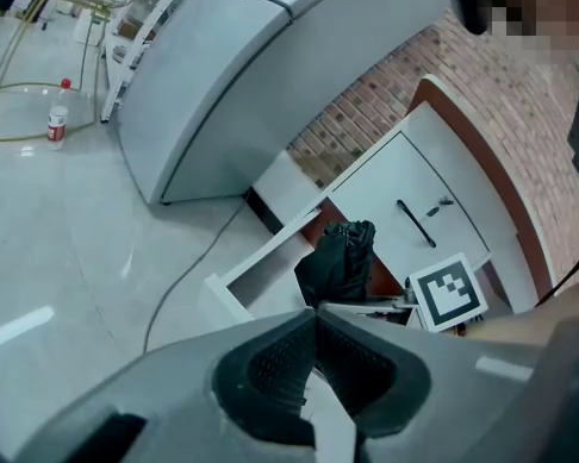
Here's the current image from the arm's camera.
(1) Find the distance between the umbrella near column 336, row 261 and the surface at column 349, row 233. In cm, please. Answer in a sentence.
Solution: The straight-line distance between the umbrella near column 336, row 261 and the surface at column 349, row 233 is 3.7 cm.
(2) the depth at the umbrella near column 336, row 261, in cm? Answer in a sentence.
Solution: The image puts the umbrella near column 336, row 261 at a depth of 20.9 cm.
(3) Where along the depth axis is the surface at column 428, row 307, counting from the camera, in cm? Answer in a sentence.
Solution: In this image, the depth of the surface at column 428, row 307 is roughly 13.3 cm.
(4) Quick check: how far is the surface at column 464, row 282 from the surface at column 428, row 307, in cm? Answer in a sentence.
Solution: A straight line from the surface at column 464, row 282 to the surface at column 428, row 307 would be 4.3 cm long.
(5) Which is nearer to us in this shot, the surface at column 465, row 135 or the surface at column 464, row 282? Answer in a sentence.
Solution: In the depth comparison of the surface at column 465, row 135 and the surface at column 464, row 282, the closer one is the surface at column 464, row 282.
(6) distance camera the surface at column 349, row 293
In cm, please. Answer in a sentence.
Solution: The surface at column 349, row 293 is at a depth of 20.6 cm.
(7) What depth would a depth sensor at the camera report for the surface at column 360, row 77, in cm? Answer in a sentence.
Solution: In camera coordinates, the surface at column 360, row 77 has a depth of 68.0 cm.
